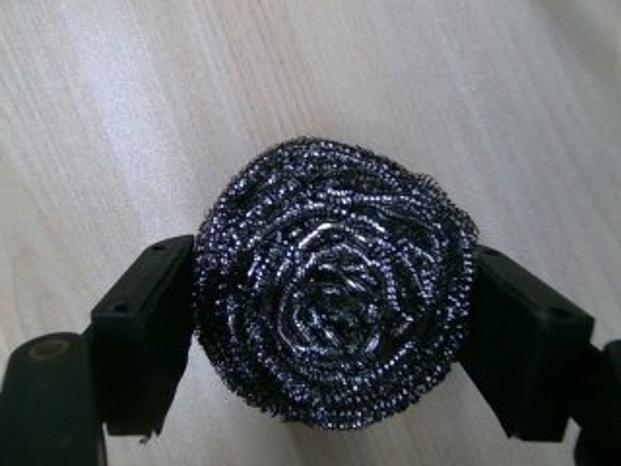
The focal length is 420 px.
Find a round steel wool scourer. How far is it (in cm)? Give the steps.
Location: (336, 241)
Opposite edges: (278, 414), (384, 157)
Size in pixels = sqrt((384 - 278)**2 + (414 - 157)**2) = 278 px
True size ~ 4.7 cm
Distance from the camera = focal length * true size / size in pixels = 420 * 4.7 / 278 = 7.1 cm
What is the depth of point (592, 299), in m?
0.109
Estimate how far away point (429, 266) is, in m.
0.065
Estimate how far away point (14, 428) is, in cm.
4.9
